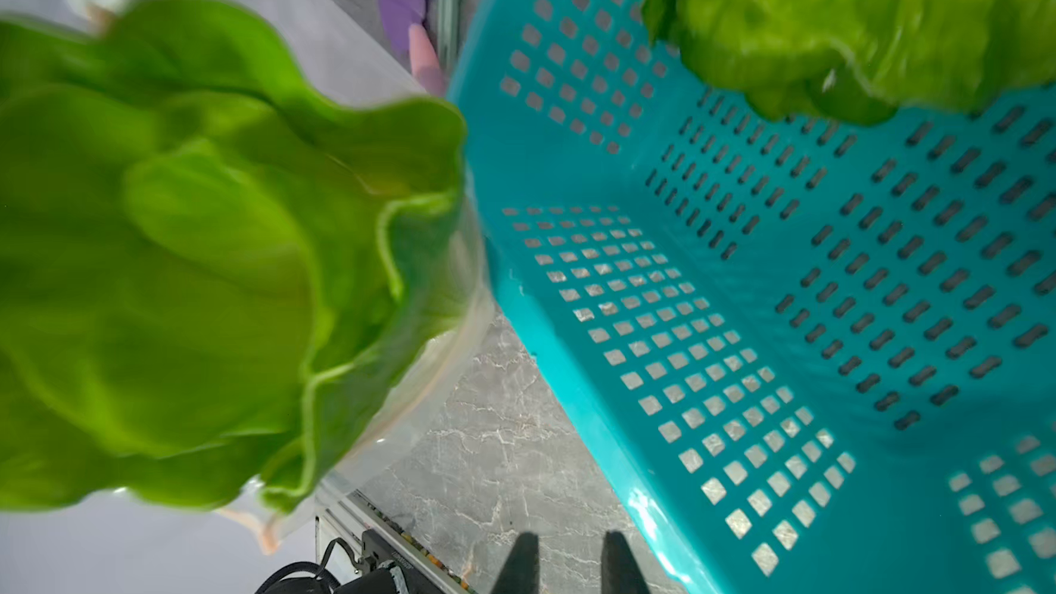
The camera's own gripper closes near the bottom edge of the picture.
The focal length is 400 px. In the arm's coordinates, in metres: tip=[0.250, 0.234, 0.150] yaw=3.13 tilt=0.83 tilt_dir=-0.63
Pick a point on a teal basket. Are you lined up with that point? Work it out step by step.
Teal basket: pixel (796, 293)
Going straight down, the gripper lands at: (647, 508)
Error right in the image ≈ 0.016 m
Error up in the image ≈ 0.065 m
Image right, in the arm's axes = (cos(yaw), sin(yaw)) = (cos(3.13), sin(3.13)) = (-1.000, 0.012)
Image up, in the arm's axes = (-sin(yaw), cos(yaw)) = (-0.012, -1.000)
Move = error right × image right + error up × image up = 0.016 × (-1.000, 0.012) + 0.065 × (-0.012, -1.000) = (-0.017, -0.065) m
New position = tip + move = (0.250, 0.234) + (-0.017, -0.065) = (0.233, 0.169) m
Distance to move = √((-0.017)² + (-0.065)²) = 0.067 m
Lined up (within 0.02 m)? 0.067 ≥ 0.02, so no
